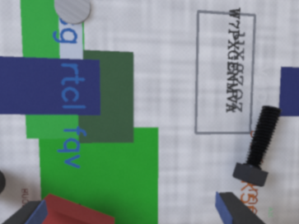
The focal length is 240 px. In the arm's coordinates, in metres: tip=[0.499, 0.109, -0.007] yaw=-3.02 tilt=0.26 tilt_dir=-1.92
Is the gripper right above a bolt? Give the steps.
Bolt: pixel (258, 148)
Spot straight below the gripper: (128, 185)
Gap right in the image ≈ 0.080 m
Gap up in the image ≈ 0.019 m
Image right, in the arm's axes = (cos(yaw), sin(yaw)) = (cos(-3.02), sin(-3.02)) = (-0.993, -0.121)
Image up, in the arm's axes = (-sin(yaw), cos(yaw)) = (0.121, -0.993)
Move = gap right × image right + gap up × image up = 0.080 × (-0.993, -0.121) + 0.019 × (0.121, -0.993) = (-0.077, -0.029) m
Target = tip + move = (0.499, 0.109) + (-0.077, -0.029) = (0.422, 0.080) m
Length of the move = √((-0.077)² + (-0.029)²) = 0.082 m
Lined up (within 0.02 m)? 0.082 ≥ 0.02, so no
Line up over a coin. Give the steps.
Coin: pixel (72, 5)
Spot straight below the gripper: (128, 185)
Gap right in the image ≈ -0.025 m
Gap up in the image ≈ 0.105 m
Image right, in the arm's axes = (cos(yaw), sin(yaw)) = (cos(-3.02), sin(-3.02)) = (-0.993, -0.121)
Image up, in the arm's axes = (-sin(yaw), cos(yaw)) = (0.121, -0.993)
Move = gap right × image right + gap up × image up = -0.025 × (-0.993, -0.121) + 0.105 × (0.121, -0.993) = (0.038, -0.101) m
Target = tip + move = (0.499, 0.109) + (0.038, -0.101) = (0.537, 0.008) m
Length of the move = √(0.038² + (-0.101)²) = 0.108 m
Lined up to begin with (within 0.02 m)? 0.108 ≥ 0.02, so no
